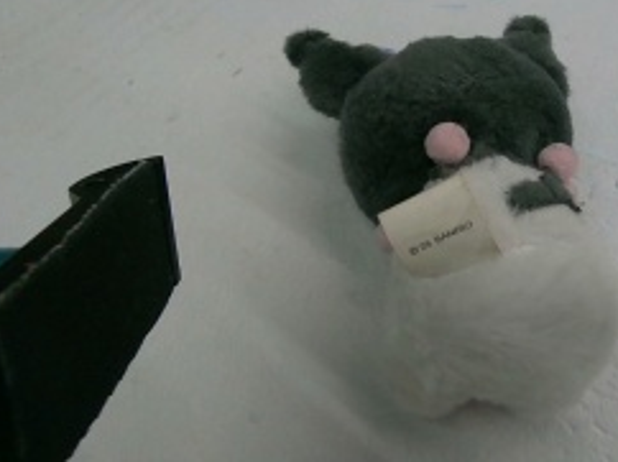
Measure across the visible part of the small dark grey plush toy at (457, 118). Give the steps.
Physical span ≈ 6.0 cm
Opposite edges: (340, 126), (567, 111)
Span in pixels = sqrt((567 - 340)^2 + (126 - 111)^2) = 227 px
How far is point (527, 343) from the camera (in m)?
0.101
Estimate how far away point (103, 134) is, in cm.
20.8
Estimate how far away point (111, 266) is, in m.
0.073
